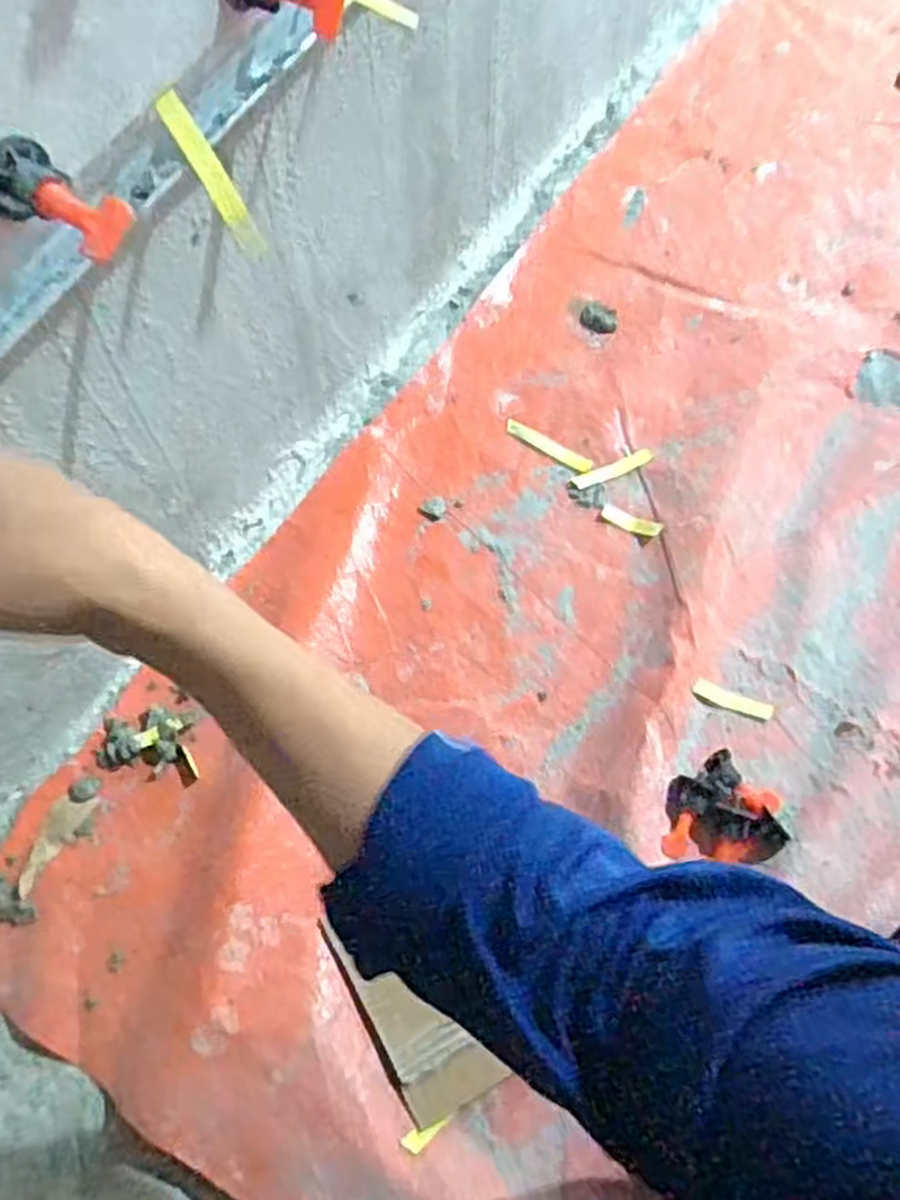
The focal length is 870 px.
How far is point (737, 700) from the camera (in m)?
0.657
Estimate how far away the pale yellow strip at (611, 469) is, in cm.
73.5
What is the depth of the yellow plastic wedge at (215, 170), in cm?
40.8
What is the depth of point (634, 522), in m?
0.707
